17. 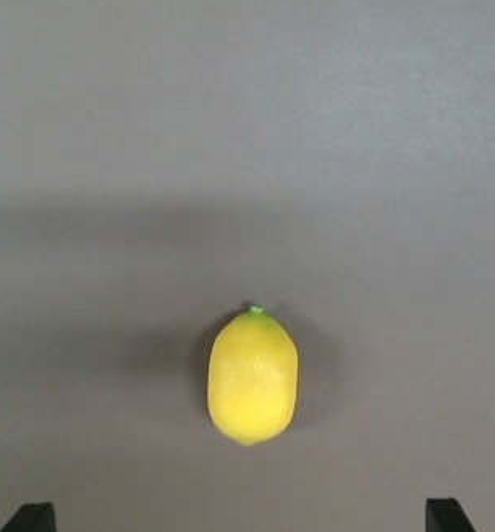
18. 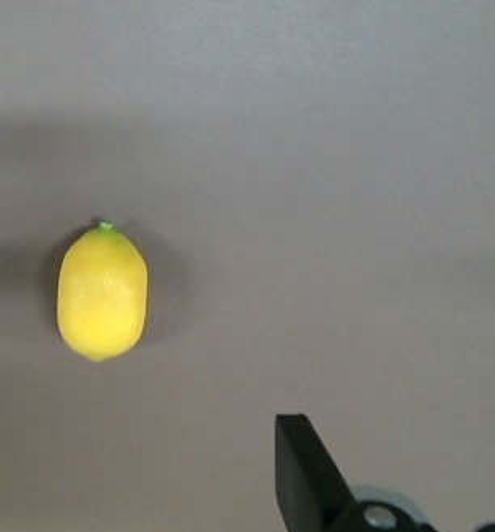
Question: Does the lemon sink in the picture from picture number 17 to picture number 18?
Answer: No.

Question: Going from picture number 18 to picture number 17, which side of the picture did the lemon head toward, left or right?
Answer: Right.

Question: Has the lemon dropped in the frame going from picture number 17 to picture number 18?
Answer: No.

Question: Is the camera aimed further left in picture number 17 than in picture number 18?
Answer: Yes.

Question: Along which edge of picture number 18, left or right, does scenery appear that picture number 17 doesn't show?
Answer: Right.

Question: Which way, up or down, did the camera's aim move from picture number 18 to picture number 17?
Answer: Up.

